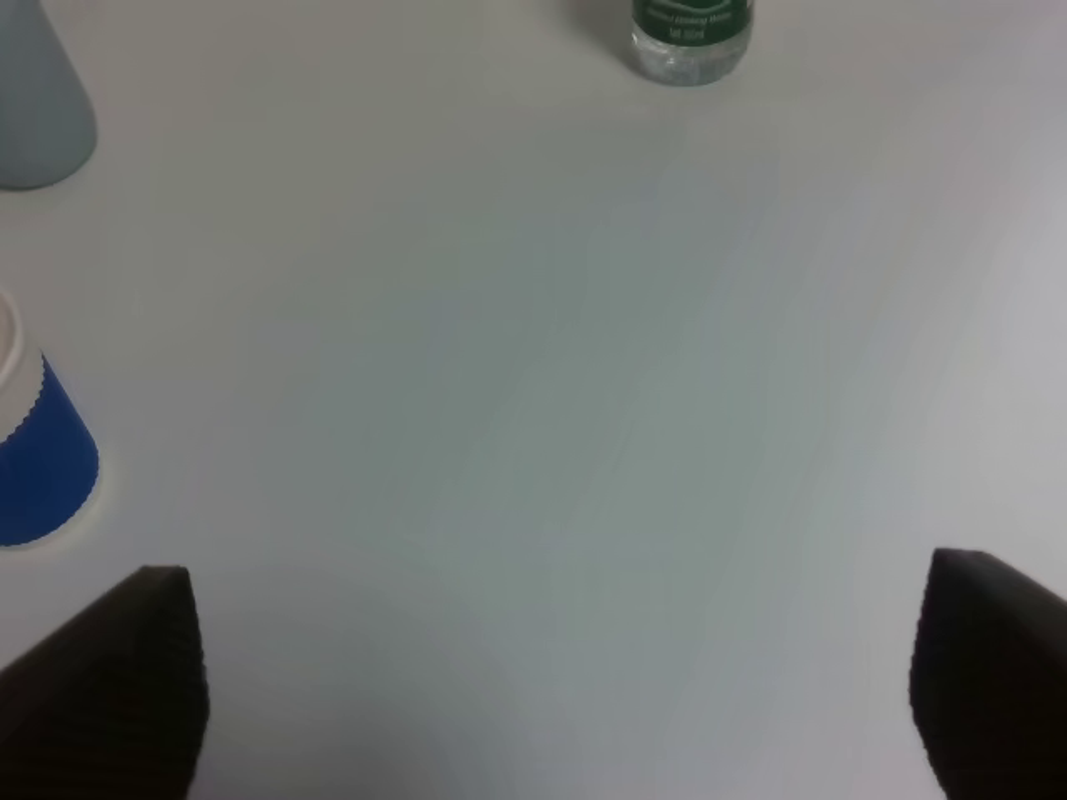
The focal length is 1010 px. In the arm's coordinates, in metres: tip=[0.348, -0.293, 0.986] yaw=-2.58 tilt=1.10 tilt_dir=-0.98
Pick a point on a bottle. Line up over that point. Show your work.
Bottle: at (691, 42)
Going straight down, the gripper lands: below the picture
Offset right in the picture ≈ 0.077 m
Offset up in the picture ≈ 0.396 m
Picture right, in the arm's axes = (cos(yaw), sin(yaw)) = (cos(-2.58), sin(-2.58)) = (-0.846, -0.533)
Picture up, in the arm's axes = (-sin(yaw), cos(yaw)) = (0.533, -0.846)
Move = offset right * picture right + offset up * picture up = 0.077 * (-0.846, -0.533) + 0.396 * (0.533, -0.846) = (0.146, -0.376) m
Target = tip + move = (0.348, -0.293) + (0.146, -0.376) = (0.494, -0.669) m
Distance to move = sqrt(0.146^2 + (-0.376)^2) = 0.403 m
Lined up to begin with (within 0.02 m)? 0.403 >= 0.02, so no
